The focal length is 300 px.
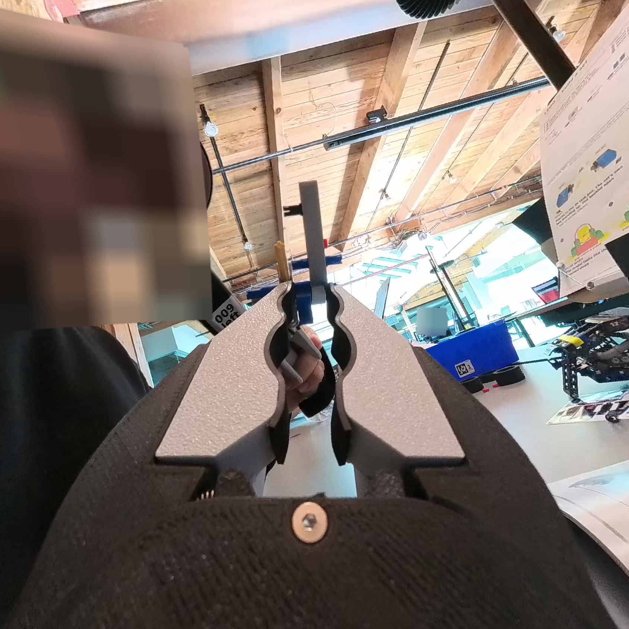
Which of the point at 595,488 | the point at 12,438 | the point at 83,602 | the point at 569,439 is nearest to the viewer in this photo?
the point at 83,602

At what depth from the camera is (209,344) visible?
9.4 cm

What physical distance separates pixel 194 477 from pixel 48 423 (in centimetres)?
27.6

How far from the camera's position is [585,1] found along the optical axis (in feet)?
10.213

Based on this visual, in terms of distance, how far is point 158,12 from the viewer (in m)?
1.495

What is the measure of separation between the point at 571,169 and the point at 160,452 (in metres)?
0.697

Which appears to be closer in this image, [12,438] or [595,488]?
[595,488]

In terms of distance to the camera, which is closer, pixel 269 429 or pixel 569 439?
pixel 269 429

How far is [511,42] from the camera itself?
3.032 meters

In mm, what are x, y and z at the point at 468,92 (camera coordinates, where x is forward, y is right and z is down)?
(3660, 1852, -2689)

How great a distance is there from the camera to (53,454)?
233 mm

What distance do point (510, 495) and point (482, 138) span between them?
593.6 centimetres

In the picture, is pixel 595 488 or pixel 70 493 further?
pixel 595 488

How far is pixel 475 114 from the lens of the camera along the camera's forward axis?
3808mm

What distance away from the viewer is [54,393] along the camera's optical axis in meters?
0.257

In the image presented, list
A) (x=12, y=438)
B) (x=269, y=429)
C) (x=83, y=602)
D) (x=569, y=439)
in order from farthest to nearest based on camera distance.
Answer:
1. (x=569, y=439)
2. (x=12, y=438)
3. (x=269, y=429)
4. (x=83, y=602)

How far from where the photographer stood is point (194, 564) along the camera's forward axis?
0.045 metres

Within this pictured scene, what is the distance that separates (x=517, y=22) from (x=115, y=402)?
1.243 meters

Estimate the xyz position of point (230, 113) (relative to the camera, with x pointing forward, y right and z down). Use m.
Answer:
(2.771, -0.796, -1.869)

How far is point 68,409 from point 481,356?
746 mm

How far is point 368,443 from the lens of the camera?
0.224 ft

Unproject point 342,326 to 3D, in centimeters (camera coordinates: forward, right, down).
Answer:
(10.3, 0.9, 0.4)

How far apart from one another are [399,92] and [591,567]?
12.015ft
